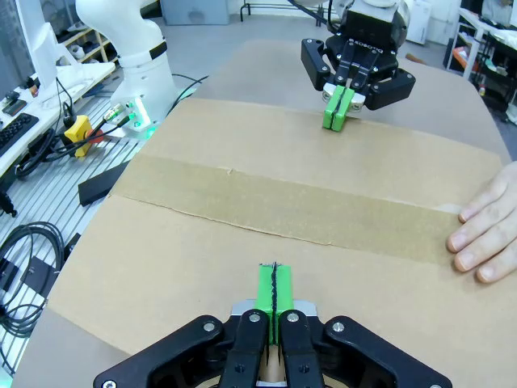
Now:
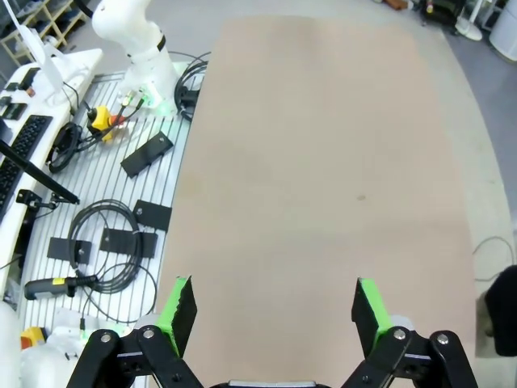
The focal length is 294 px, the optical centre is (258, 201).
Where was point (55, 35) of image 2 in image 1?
[101, 61]
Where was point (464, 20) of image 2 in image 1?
[515, 107]
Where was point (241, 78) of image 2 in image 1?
[240, 97]
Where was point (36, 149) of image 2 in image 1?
[10, 148]
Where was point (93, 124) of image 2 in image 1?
[65, 133]
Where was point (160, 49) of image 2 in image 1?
[154, 56]
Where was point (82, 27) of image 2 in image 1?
hidden
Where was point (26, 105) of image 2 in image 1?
[25, 103]
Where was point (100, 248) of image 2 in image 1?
[22, 278]
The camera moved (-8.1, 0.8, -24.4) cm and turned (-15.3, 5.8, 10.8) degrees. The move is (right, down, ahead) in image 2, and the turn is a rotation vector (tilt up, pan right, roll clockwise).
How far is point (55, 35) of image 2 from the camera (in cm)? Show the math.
In image 1: (101, 61)
Lens distortion: too large to triangulate
Depth by eye: about 216.9 cm
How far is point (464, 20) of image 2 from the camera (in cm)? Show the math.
In image 1: (515, 107)
Lens distortion: too large to triangulate
Depth by eye: about 196.4 cm
